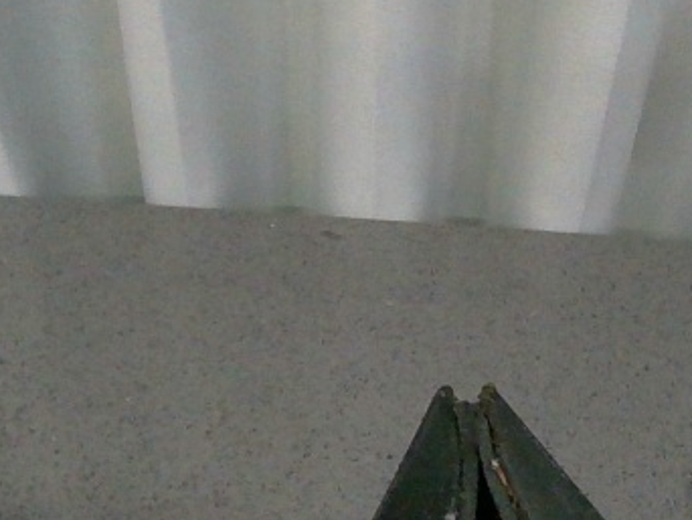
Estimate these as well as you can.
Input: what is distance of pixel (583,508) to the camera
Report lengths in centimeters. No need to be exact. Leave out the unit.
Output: 8
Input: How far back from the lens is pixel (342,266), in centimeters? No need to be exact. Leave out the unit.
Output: 56
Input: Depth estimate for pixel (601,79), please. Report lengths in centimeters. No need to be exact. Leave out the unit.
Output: 53
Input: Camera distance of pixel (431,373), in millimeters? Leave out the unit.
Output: 467
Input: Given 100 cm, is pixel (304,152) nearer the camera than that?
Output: Yes.
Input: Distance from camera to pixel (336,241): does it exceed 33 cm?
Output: Yes.
